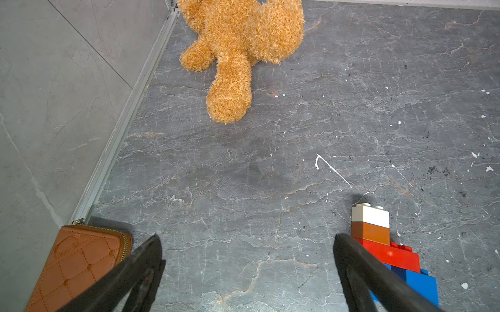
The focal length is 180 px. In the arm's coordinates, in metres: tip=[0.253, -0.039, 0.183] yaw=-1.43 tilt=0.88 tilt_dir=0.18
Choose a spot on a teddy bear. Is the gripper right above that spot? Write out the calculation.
Teddy bear: pixel (247, 31)
Going straight down, the gripper lands at: (256, 237)
Offset right in the image ≈ -0.004 m
Offset up in the image ≈ 0.252 m
Image right, in the arm's axes = (cos(yaw), sin(yaw)) = (cos(-1.43), sin(-1.43)) = (0.140, -0.990)
Image up, in the arm's axes = (-sin(yaw), cos(yaw)) = (0.990, 0.140)
Move = offset right × image right + offset up × image up = -0.004 × (0.140, -0.990) + 0.252 × (0.990, 0.140) = (0.249, 0.039) m
Target = tip + move = (0.253, -0.039) + (0.249, 0.039) = (0.502, 0.000) m
Length of the move = √(0.249² + 0.039²) = 0.252 m
Lined up (within 0.02 m)? 0.252 ≥ 0.02, so no
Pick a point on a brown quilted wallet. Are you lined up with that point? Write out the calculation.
Brown quilted wallet: pixel (89, 249)
Going straight down, the gripper lands at: (256, 237)
Offset right in the image ≈ -0.224 m
Offset up in the image ≈ -0.012 m
Image right, in the arm's axes = (cos(yaw), sin(yaw)) = (cos(-1.43), sin(-1.43)) = (0.140, -0.990)
Image up, in the arm's axes = (-sin(yaw), cos(yaw)) = (0.990, 0.140)
Move = offset right × image right + offset up × image up = -0.224 × (0.140, -0.990) + (-0.012) × (0.990, 0.140) = (-0.043, 0.220) m
Target = tip + move = (0.253, -0.039) + (-0.043, 0.220) = (0.210, 0.181) m
Length of the move = √((-0.043)² + 0.220²) = 0.224 m
Lined up (within 0.02 m)? 0.224 ≥ 0.02, so no
